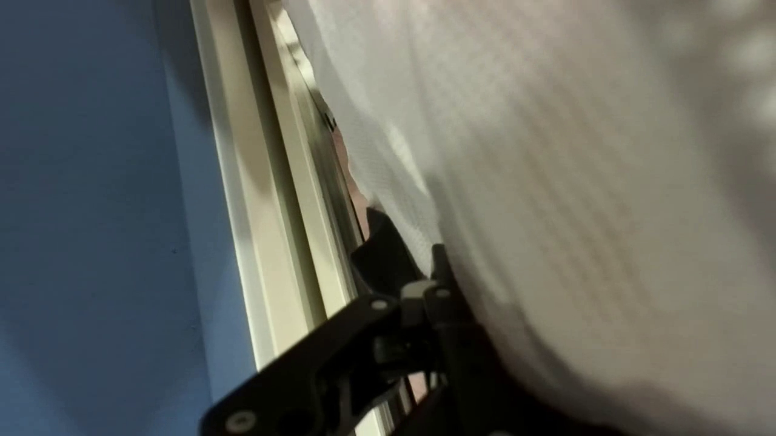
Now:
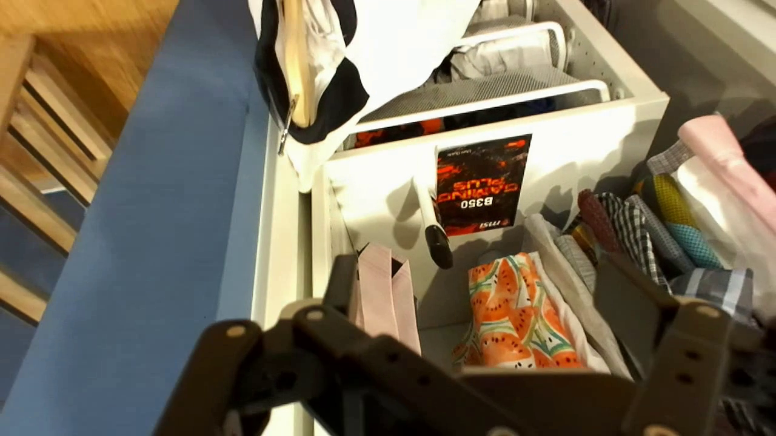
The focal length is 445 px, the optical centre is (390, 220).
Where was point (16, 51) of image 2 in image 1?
out of view
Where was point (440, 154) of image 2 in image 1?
out of view
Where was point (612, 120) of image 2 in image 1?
out of view
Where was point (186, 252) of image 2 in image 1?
[120, 165]
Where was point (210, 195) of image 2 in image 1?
[129, 75]
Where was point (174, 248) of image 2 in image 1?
[100, 161]
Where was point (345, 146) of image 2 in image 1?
out of view
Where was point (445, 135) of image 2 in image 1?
out of view
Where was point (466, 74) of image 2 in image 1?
out of view
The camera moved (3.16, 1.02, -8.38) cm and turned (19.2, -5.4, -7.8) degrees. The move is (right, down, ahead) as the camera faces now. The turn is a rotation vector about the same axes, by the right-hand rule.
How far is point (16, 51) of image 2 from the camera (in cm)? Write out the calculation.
In image 1: out of view, so can't triangulate
Estimated depth ≈ 117.7 cm
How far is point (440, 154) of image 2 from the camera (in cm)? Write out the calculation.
In image 1: out of view, so can't triangulate
Estimated depth ≈ 64.1 cm
